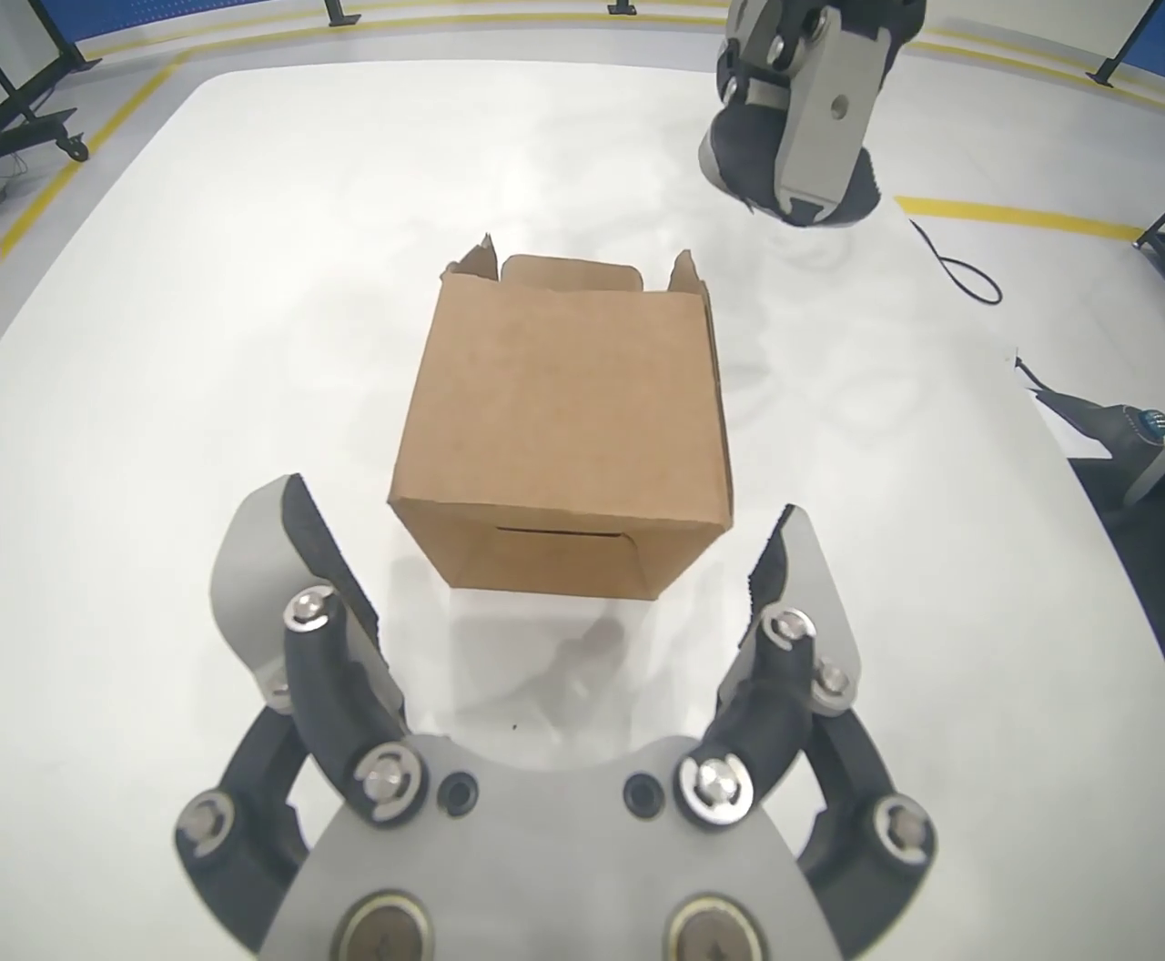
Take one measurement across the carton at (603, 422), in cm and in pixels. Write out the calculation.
Actual size ≈ 7.2 cm
Endpoints: (408, 411), (725, 430)
Size in the image = sqrt((725 - 408)^2 + (430 - 411)^2) = 318 px
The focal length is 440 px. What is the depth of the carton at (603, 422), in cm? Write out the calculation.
Depth = focal length * actual size / size in the image = 440 * 7.2 / 318 = 10.0 cm
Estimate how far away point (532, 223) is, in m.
0.28
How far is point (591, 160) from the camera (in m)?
0.32
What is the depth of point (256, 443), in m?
0.20
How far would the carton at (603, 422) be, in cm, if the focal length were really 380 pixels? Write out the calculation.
Depth = focal length * actual size / size in the image = 380 * 7.2 / 318 = 8.6 cm
